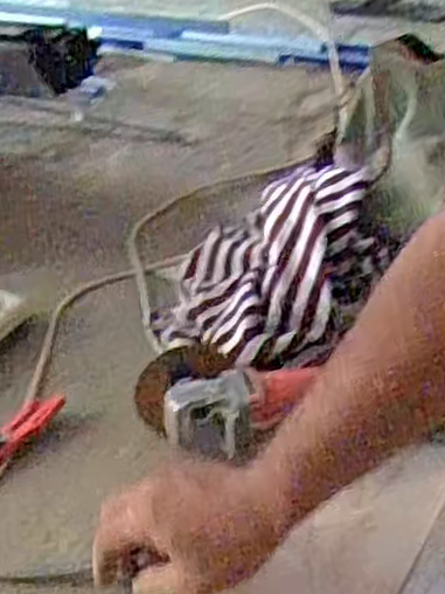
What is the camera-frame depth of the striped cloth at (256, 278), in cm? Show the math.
Edge pixels: (360, 170), (232, 362)
Real span across the view: about 24.0 cm
Span in pixels = sqrt((360 - 232)^2 + (362 - 170)^2) = 231 px
Focal length: about 880 px
Depth = focal length * real span / span in pixels = 880 * 24.0 / 231 = 91.4 cm
